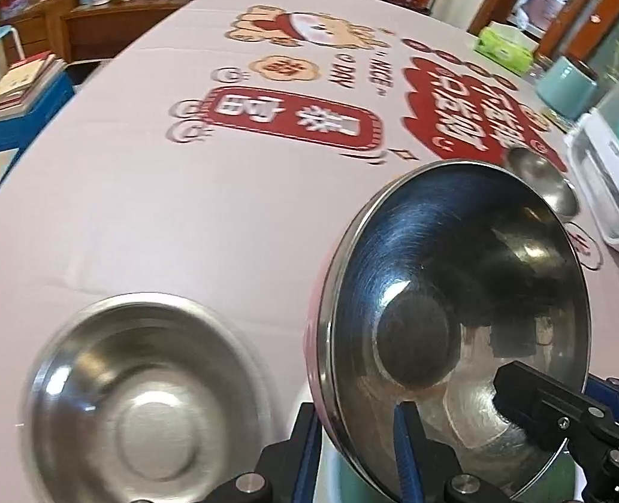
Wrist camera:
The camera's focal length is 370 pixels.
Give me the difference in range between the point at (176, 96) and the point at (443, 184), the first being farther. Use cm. The point at (176, 96) is farther by 26.5 cm.
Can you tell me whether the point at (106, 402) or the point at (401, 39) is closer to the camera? Should be the point at (106, 402).
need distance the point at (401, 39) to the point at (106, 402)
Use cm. 73.7 cm
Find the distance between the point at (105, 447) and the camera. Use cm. The depth is 17.8 cm.
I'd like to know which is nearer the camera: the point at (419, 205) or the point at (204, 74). The point at (419, 205) is nearer.
